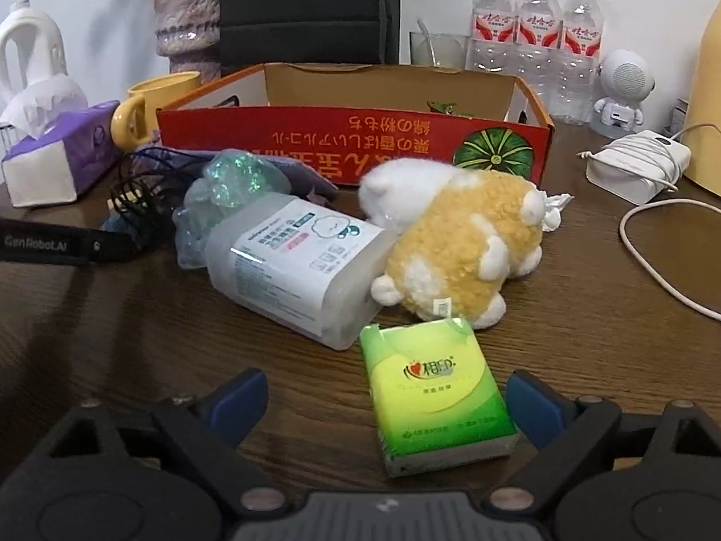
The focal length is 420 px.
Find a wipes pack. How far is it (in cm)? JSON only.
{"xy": [291, 263], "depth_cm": 18.4}
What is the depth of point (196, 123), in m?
0.305
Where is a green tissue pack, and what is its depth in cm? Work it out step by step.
Pixel: (437, 400)
Edges: (372, 404), (494, 379)
Size in pixels = √((494 - 372)² + (404 - 379)²) = 125 px
Actual size ≈ 4.8 cm
Depth = focal length × actual size / size in pixels = 420 × 4.8 / 125 = 16.1 cm
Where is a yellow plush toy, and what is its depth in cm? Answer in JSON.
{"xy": [457, 240], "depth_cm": 18.7}
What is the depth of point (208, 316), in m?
0.212
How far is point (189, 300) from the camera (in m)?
0.222
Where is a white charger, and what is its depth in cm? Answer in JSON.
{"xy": [636, 163], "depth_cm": 33.9}
